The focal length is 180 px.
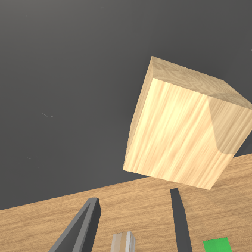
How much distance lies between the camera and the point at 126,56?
11.9 cm

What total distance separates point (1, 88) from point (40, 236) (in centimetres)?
196.9

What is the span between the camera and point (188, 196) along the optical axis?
51.16 inches

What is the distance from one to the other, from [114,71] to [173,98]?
6.1cm

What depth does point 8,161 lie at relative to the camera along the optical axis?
17.5cm

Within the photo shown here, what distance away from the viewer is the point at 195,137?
0.083 m

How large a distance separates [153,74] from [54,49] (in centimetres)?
7.6

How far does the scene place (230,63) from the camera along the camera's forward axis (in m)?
0.112

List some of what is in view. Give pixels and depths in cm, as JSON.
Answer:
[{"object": "cube", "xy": [186, 126], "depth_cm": 8.1}]

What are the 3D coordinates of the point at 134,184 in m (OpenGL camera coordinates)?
(0.064, -0.408, -1.286)

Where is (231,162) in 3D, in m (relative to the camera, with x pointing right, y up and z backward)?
(0.682, -0.238, -1.106)

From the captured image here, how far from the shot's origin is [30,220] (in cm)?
160.5

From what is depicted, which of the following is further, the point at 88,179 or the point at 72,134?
the point at 88,179

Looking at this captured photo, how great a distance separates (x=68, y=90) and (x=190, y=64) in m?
0.085

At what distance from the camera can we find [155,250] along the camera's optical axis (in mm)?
1698

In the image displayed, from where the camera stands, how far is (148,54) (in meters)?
0.116
